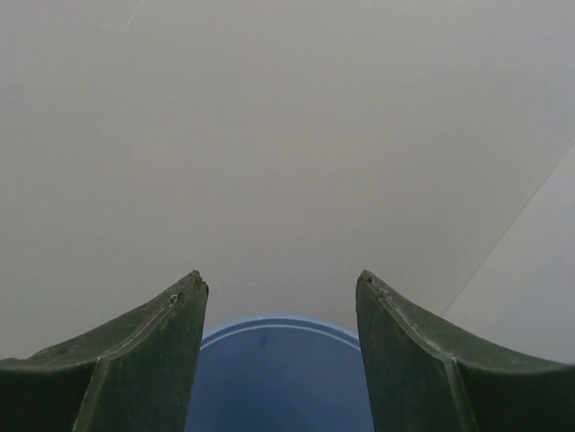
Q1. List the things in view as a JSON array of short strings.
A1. ["two dark gripper fingers", "blue object with a curved rim", "plain grey surface"]

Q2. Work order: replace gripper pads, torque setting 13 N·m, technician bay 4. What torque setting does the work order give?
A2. The work order gives a torque setting of 13 N·m.

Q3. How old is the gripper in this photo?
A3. The photo can't show how old the gripper is, so I can't tell.

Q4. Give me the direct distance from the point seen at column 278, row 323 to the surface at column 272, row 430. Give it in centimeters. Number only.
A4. 16

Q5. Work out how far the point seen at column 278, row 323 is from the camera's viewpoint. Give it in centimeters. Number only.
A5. 37

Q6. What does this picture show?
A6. Two dark gripper fingers at the bottom of the view have a blue, curved-edged object between them, in front of a plain grey surface.

